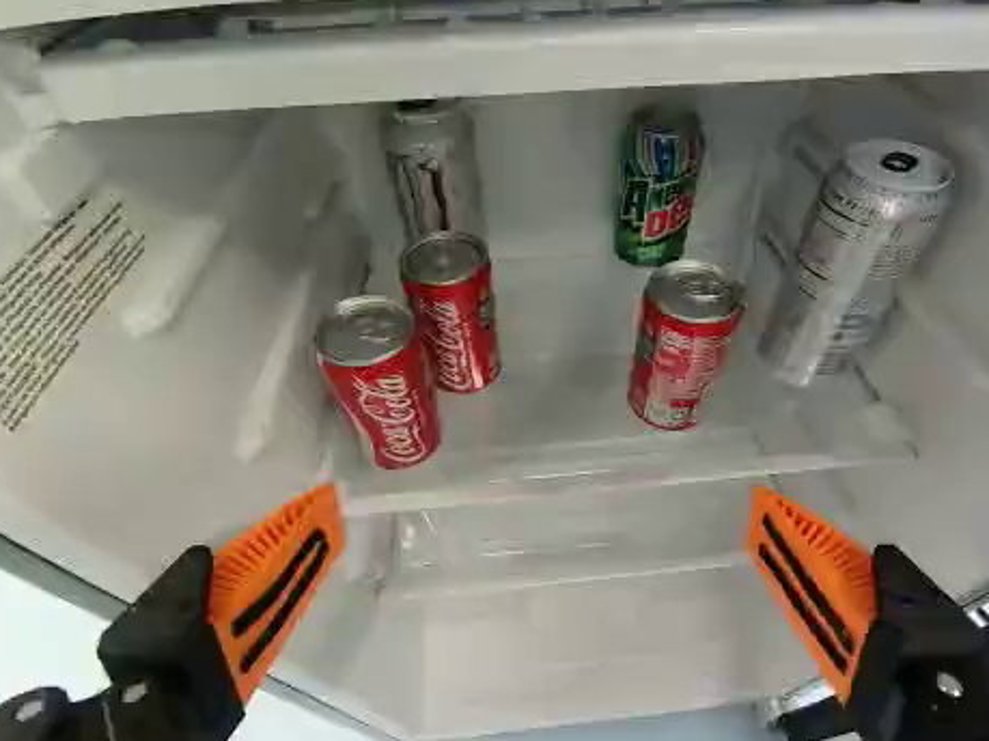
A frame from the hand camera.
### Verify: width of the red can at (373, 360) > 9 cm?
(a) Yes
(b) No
(b)

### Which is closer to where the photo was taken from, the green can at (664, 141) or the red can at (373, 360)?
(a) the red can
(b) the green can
(a)

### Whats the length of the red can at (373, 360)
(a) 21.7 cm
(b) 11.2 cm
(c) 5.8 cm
(b)

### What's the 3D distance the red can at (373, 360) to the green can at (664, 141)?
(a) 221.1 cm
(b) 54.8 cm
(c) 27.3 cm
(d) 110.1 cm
(c)

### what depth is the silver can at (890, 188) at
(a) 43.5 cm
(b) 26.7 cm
(b)

